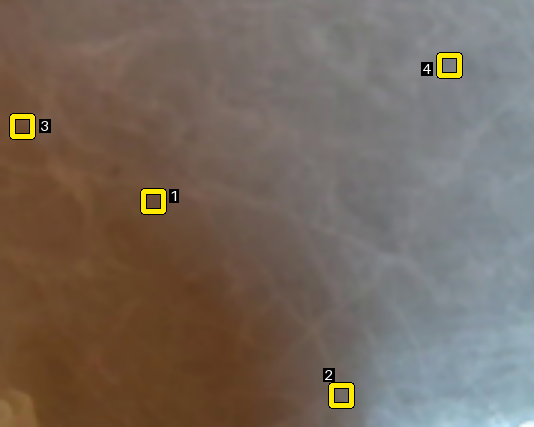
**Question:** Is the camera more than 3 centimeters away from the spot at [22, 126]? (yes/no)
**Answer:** yes

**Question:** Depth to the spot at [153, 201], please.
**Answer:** 8.2 centimeters

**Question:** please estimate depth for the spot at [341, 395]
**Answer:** 9.1 centimeters

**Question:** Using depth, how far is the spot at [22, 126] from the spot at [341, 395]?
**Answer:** 5.9 centimeters

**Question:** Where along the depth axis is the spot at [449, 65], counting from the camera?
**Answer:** 8.4 centimeters

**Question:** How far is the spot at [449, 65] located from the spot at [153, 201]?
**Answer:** 4.4 centimeters

